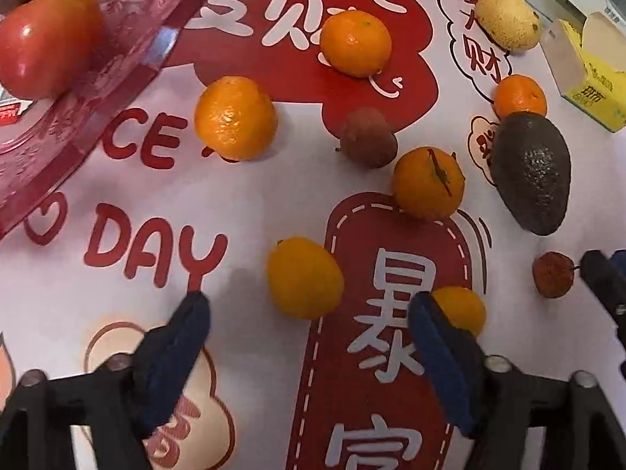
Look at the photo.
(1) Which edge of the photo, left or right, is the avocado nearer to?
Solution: right
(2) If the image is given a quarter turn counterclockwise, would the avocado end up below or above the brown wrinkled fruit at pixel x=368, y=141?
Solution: above
